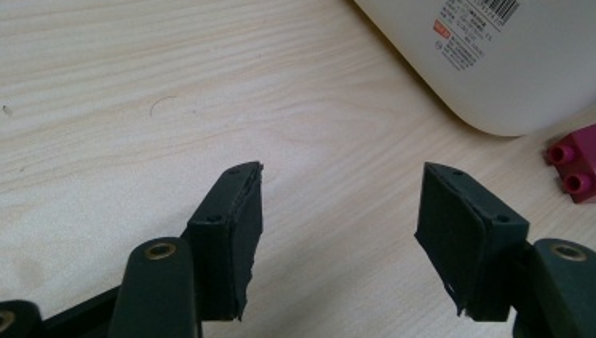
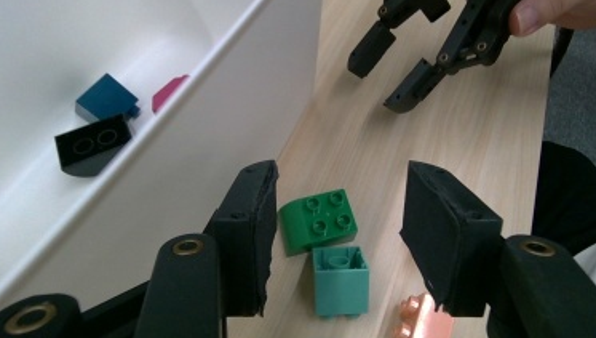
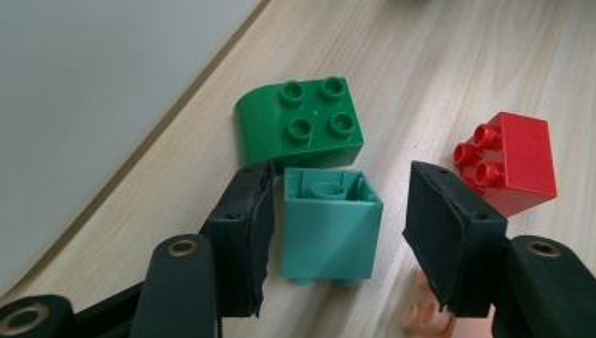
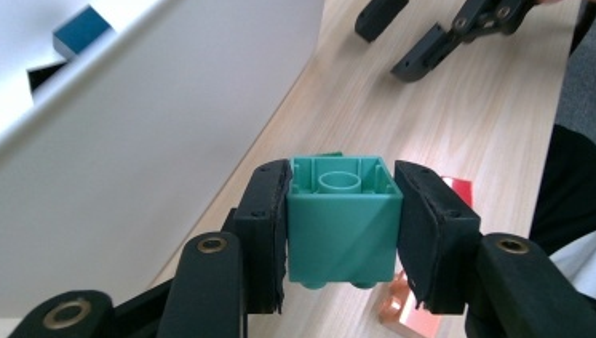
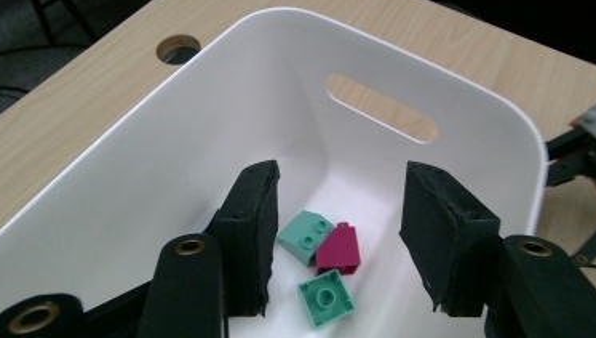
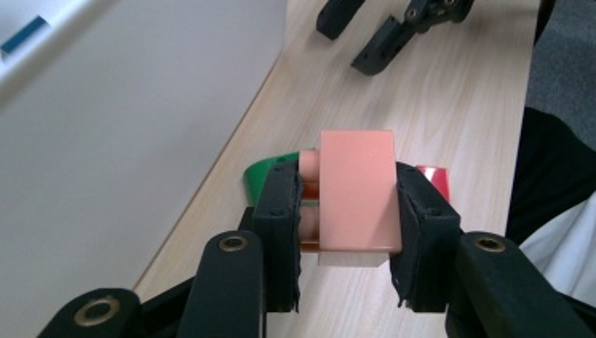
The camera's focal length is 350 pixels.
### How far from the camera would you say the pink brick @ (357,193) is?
around 92 millimeters

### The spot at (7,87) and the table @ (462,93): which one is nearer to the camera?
the spot at (7,87)

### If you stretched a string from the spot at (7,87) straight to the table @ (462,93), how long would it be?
around 273 millimeters

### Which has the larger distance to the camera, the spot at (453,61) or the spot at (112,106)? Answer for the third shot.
the spot at (453,61)

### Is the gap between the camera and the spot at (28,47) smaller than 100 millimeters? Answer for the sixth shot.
yes

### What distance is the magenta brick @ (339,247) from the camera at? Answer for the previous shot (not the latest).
around 253 millimeters

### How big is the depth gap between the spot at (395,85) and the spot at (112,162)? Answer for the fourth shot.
around 161 millimeters

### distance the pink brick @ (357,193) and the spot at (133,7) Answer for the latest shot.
around 80 millimeters

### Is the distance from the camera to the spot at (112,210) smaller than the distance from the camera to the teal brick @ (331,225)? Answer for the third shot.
no

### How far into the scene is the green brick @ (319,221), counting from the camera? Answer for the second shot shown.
around 220 millimeters

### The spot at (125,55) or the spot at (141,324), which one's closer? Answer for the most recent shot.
the spot at (141,324)

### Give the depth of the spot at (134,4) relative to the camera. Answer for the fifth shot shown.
around 1422 millimeters

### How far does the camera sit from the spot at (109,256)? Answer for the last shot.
around 147 millimeters

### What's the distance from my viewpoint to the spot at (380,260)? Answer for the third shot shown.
around 133 millimeters

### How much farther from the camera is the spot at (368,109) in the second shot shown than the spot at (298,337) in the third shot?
174 millimeters

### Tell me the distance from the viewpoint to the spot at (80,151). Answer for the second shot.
around 243 millimeters

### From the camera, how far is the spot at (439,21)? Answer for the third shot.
around 187 millimeters

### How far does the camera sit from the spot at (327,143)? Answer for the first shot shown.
around 154 millimeters

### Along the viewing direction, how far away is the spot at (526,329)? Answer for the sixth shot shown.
around 47 millimeters

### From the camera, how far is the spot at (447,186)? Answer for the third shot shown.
around 84 millimeters

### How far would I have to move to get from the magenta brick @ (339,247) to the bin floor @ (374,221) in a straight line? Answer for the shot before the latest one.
around 56 millimeters

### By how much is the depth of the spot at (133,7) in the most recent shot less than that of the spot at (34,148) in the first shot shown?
35 millimeters

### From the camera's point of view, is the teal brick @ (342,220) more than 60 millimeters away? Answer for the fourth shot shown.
yes

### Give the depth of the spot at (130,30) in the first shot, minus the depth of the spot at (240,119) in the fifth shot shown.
-81 millimeters

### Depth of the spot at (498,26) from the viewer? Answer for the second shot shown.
around 199 millimeters

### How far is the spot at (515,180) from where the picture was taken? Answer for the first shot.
around 161 millimeters

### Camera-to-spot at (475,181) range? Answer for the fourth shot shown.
around 234 millimeters

